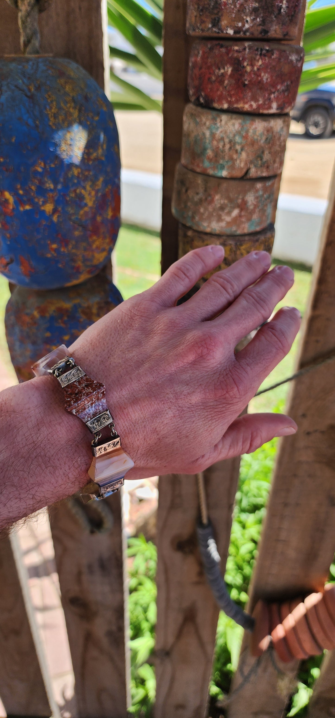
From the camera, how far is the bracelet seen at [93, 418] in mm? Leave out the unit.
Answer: 256
